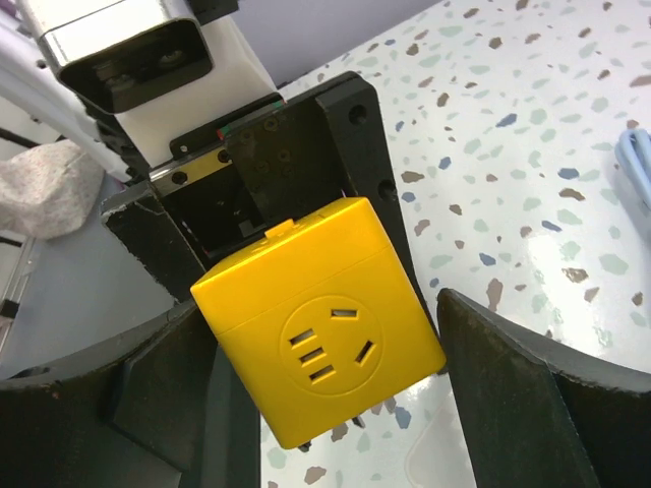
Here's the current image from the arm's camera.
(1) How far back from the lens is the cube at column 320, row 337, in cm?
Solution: 11
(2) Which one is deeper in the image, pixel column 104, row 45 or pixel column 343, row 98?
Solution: pixel column 343, row 98
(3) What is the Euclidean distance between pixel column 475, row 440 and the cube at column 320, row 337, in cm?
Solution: 5
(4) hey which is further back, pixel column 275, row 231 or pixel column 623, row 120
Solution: pixel column 623, row 120
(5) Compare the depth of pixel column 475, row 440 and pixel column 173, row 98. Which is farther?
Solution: pixel column 173, row 98
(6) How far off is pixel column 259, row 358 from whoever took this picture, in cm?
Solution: 11
